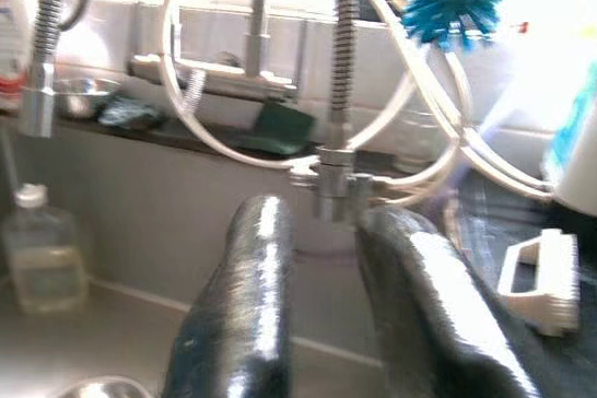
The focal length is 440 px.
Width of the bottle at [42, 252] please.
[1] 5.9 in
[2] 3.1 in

2

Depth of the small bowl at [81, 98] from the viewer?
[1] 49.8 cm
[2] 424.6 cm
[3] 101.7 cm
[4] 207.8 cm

1

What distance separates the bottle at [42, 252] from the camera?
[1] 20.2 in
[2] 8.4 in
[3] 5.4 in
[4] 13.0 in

1

